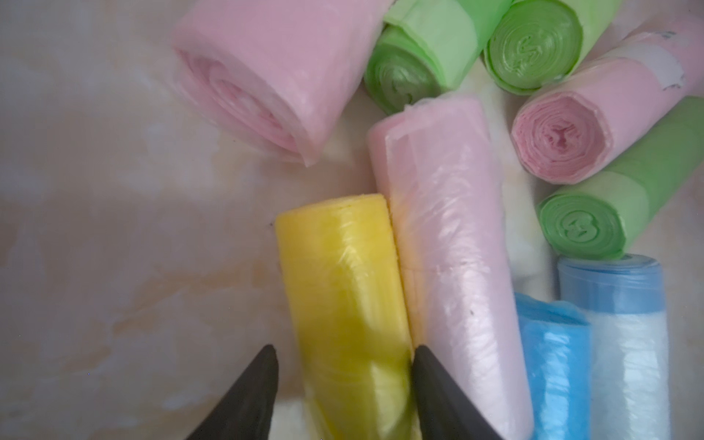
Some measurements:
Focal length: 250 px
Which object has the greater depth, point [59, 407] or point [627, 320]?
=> point [627, 320]
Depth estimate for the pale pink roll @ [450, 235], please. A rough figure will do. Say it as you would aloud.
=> nine centimetres
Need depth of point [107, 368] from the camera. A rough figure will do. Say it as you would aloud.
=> nine centimetres
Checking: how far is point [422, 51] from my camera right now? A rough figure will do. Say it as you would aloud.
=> nine centimetres
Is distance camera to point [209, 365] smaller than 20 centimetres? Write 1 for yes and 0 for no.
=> 1
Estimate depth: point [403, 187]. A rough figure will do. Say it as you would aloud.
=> nine centimetres
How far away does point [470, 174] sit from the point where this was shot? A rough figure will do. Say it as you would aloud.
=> nine centimetres
